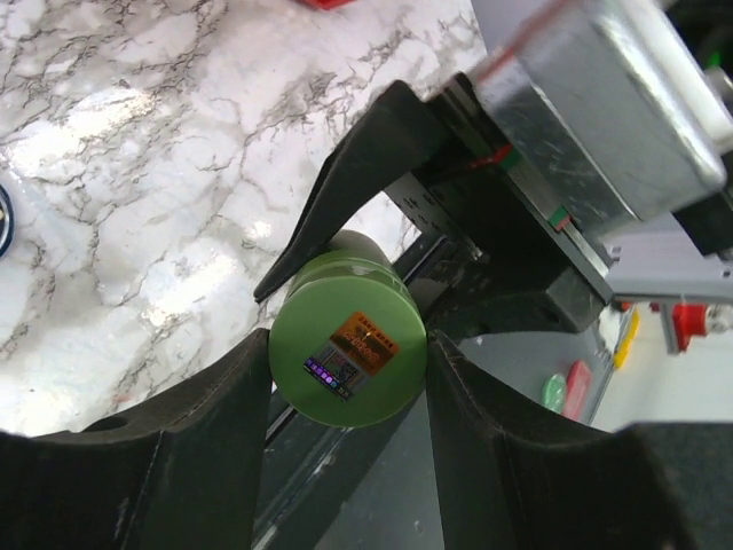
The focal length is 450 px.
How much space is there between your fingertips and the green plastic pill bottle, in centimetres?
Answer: 1.5 cm
